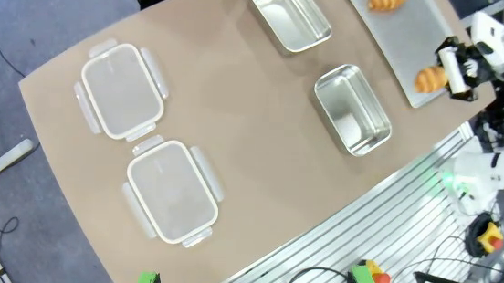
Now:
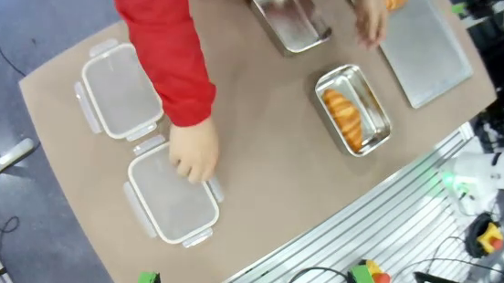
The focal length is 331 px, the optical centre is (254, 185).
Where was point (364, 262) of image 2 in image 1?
[364, 262]
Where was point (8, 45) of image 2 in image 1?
[8, 45]
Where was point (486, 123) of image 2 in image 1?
[485, 123]
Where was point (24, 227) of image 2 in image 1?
[23, 228]
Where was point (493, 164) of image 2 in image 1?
[493, 164]
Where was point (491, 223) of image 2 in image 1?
[491, 222]
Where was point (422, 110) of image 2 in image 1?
[421, 109]
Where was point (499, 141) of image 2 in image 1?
[499, 140]
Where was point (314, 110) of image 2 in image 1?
[314, 111]
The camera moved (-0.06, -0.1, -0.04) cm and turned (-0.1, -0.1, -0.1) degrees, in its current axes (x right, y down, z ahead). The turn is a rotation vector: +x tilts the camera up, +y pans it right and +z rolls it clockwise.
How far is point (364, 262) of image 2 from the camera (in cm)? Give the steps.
Match in image 1: (364, 262)
Lens distortion: too large to triangulate
Estimated depth: about 86.5 cm
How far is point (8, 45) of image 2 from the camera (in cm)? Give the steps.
Match in image 1: (8, 45)
Lens distortion: too large to triangulate
Estimated depth: about 127.1 cm
